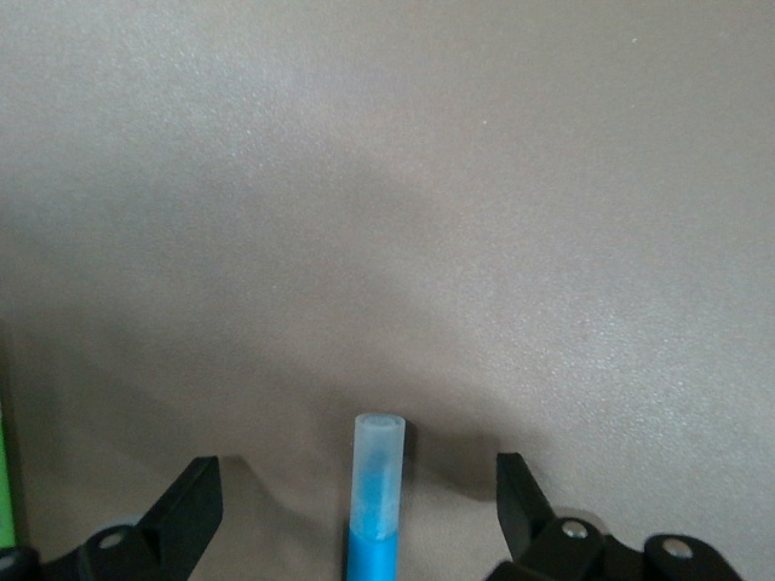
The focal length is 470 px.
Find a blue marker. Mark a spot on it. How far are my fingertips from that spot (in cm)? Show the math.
Where the fingertips would meet: at (359, 463), depth ≈ 16.4 cm
Blue marker: at (373, 515), depth ≈ 14.0 cm
Forward = object depth - fingertip depth = 14.0 - 16.4 = -2.4 cm
Right of the fingertips ≈ 0.6 cm
Down from the fingertips ≈ 0.7 cm
Distance = √(forward² + right² + down²) = √((-2.4)² + 0.6² + 0.7²) = 2.6 cm
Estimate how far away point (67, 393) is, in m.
0.149
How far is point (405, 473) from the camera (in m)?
0.148
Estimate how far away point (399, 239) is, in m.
0.144
